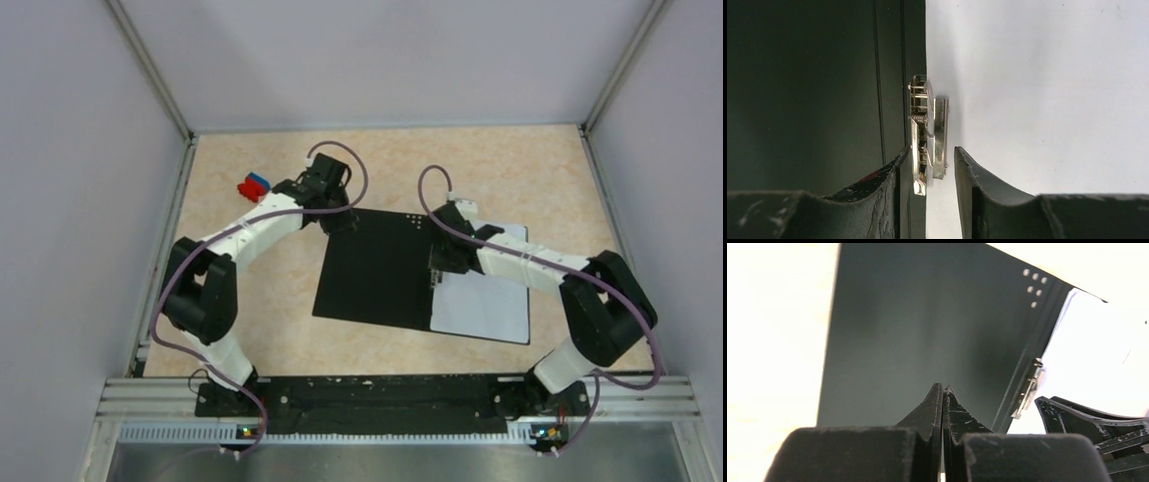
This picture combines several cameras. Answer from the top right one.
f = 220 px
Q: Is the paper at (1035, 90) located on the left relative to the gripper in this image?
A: nope
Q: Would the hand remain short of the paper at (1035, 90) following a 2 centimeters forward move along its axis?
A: yep
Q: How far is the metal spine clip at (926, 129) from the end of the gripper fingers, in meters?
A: 0.030 meters
